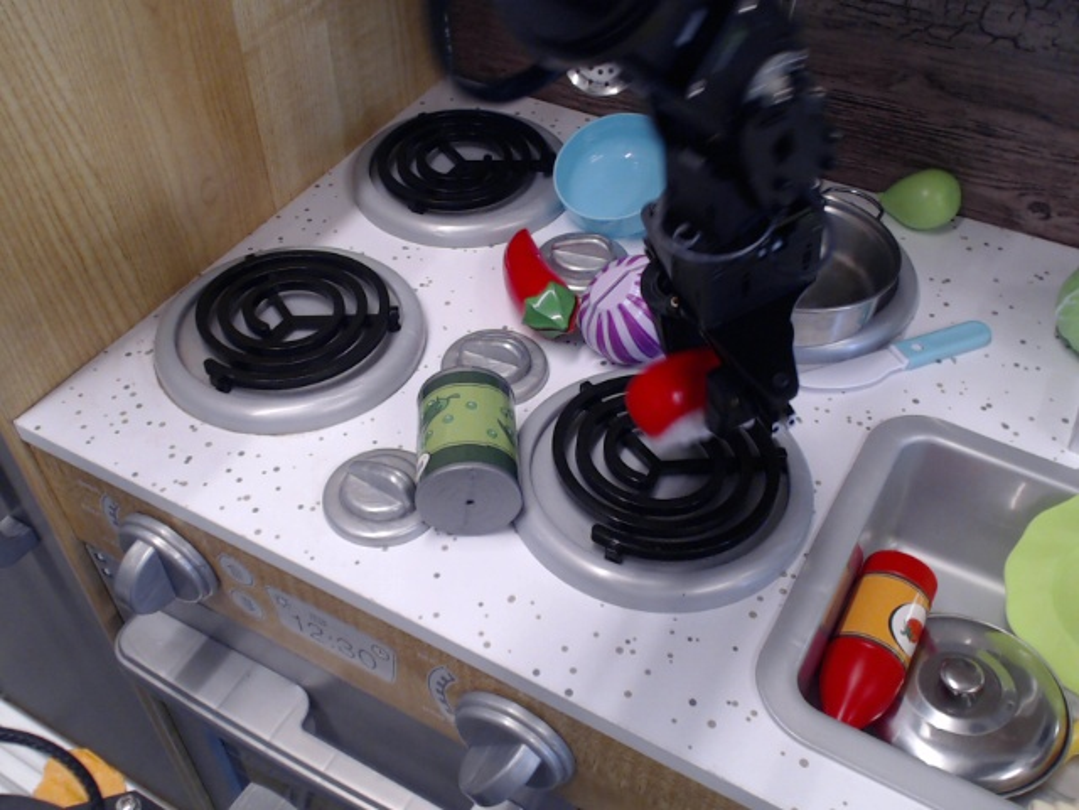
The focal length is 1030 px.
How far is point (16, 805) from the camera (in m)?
0.263
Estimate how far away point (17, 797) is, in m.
0.265
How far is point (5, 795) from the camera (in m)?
0.265
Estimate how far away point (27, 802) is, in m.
0.264
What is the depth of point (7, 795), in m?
0.265
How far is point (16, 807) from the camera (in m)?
0.263
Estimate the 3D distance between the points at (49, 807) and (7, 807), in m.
0.011
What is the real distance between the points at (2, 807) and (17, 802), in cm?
0.4
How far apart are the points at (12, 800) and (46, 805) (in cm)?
0.9
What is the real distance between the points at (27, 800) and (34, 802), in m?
0.002
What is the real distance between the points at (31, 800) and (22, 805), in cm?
0.2
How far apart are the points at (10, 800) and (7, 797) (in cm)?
0.1
